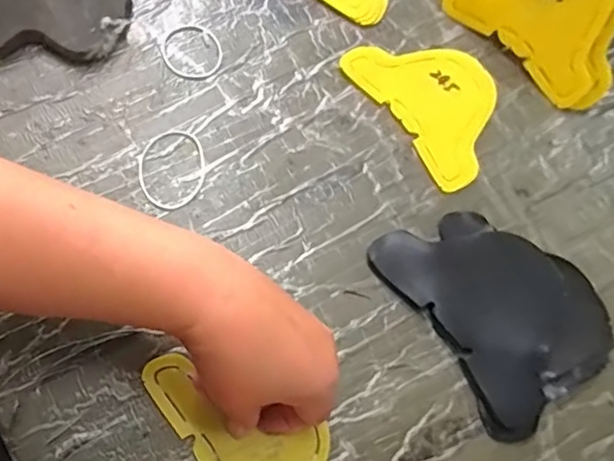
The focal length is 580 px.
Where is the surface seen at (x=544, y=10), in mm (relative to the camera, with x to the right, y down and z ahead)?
(159, -153, 461)

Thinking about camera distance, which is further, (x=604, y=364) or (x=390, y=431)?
(x=604, y=364)

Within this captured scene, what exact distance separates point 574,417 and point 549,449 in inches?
1.09

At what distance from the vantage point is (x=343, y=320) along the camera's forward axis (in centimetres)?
40.1

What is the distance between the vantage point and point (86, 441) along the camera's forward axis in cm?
33.5

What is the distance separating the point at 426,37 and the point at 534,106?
0.309ft

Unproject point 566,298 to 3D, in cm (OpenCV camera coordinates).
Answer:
(16.2, 4.6, 42.5)

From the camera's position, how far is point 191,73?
1.397ft

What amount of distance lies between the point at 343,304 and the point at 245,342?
131mm

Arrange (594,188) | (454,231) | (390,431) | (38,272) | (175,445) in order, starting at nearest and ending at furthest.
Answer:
(38,272)
(175,445)
(390,431)
(454,231)
(594,188)

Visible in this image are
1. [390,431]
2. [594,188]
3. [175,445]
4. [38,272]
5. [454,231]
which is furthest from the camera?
[594,188]

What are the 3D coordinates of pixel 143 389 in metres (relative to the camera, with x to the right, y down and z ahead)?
(-0.105, 0.103, 0.353)

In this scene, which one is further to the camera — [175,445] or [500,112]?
[500,112]

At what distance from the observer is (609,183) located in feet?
1.561

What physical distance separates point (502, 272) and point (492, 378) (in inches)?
2.74

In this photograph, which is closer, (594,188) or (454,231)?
(454,231)

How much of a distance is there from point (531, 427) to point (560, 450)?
2.4cm

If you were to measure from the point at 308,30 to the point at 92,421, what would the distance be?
1.072 ft

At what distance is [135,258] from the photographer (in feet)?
0.876

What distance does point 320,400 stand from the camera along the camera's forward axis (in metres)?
0.321

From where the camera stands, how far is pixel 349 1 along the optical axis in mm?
470

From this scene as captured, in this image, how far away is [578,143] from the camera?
0.479 m

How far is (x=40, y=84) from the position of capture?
0.396m
